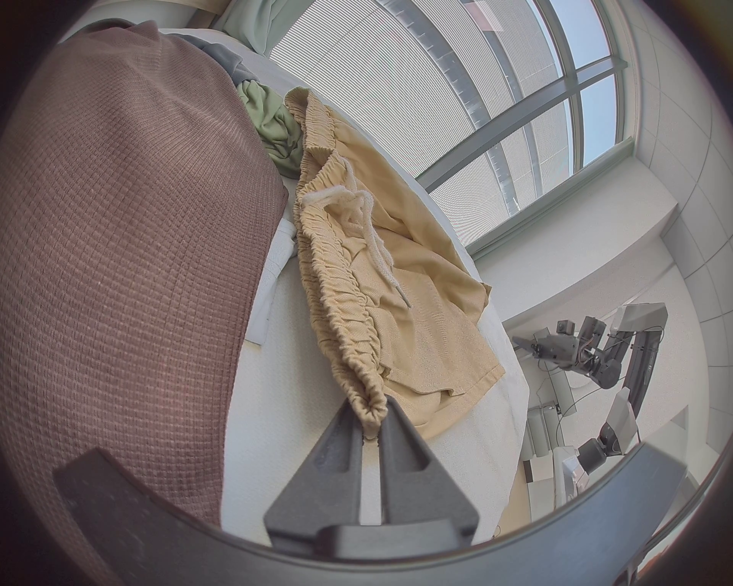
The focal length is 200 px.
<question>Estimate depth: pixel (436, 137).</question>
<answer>Approx. 43.6 inches</answer>
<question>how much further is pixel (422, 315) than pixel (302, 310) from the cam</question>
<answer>Approx. 4.1 inches</answer>
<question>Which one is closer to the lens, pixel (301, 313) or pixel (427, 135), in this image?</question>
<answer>Pixel (301, 313)</answer>
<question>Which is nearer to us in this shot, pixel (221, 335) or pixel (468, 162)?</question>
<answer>Pixel (221, 335)</answer>
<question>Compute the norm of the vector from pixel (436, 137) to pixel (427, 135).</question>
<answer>Approx. 3.1 inches</answer>
